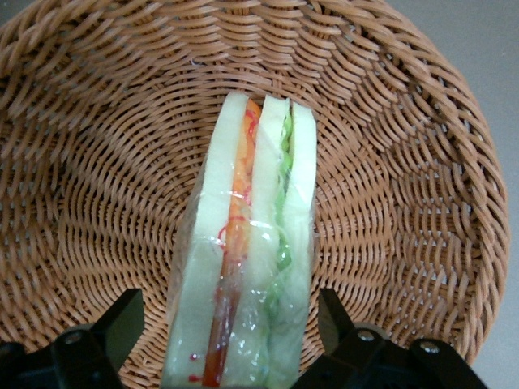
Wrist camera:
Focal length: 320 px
### Vertical offset of the sandwich @ (247, 267) w.r.t. gripper axis, gripper frame. Give it in cm.
4 up

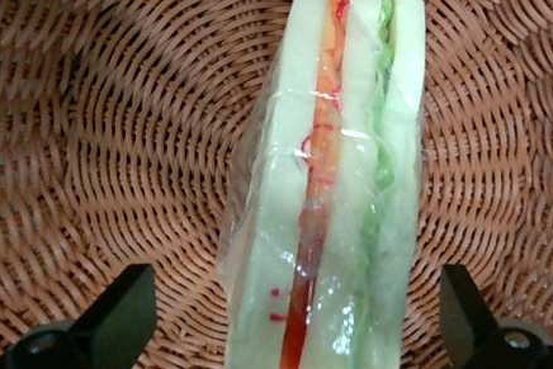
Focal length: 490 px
### Vertical offset of the sandwich @ (338, 175) w.r.t. gripper axis, gripper frame. Give it in cm.
4 up

